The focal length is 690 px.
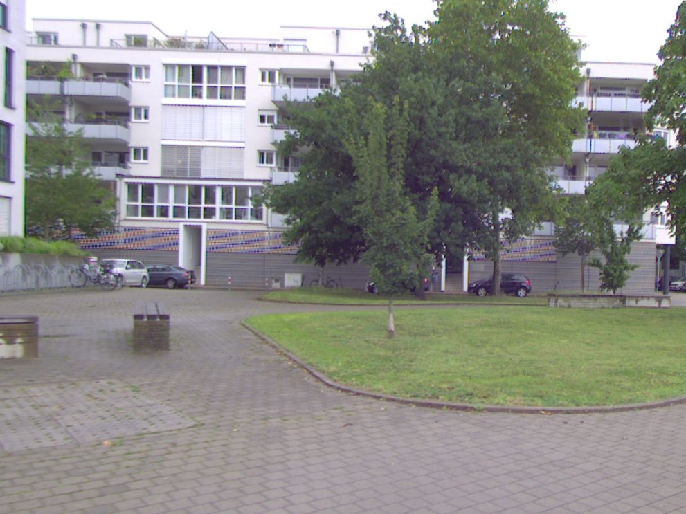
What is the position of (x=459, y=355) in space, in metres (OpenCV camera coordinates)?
(1.76, 1.42, 10.14)

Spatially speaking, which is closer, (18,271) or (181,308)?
(181,308)

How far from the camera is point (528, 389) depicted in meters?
7.33

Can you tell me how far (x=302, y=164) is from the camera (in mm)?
30834

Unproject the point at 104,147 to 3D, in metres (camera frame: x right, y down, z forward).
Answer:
(-16.90, -7.58, 52.56)

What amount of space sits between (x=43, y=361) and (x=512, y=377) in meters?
6.02

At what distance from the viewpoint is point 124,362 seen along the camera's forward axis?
954 centimetres

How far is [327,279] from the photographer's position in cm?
4709

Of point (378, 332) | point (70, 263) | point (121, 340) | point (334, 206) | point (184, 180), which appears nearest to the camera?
point (121, 340)

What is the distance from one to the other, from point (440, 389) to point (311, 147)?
1889cm

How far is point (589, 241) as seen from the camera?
4168 cm

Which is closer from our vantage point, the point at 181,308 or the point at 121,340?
the point at 121,340

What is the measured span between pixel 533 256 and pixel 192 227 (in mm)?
23955

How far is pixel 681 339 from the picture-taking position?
1354 cm

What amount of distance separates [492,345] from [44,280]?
2058 cm

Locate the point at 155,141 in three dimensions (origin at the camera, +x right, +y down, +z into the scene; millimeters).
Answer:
(-12826, -7688, 50498)

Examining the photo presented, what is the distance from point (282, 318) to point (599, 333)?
6960 millimetres

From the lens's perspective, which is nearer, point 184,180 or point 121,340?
point 121,340

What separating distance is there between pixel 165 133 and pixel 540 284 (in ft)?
91.7

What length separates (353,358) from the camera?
953cm

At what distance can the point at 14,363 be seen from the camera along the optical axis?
942 cm

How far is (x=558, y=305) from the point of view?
21.1 m

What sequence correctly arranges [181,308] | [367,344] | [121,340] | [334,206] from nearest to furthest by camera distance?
[367,344], [121,340], [181,308], [334,206]
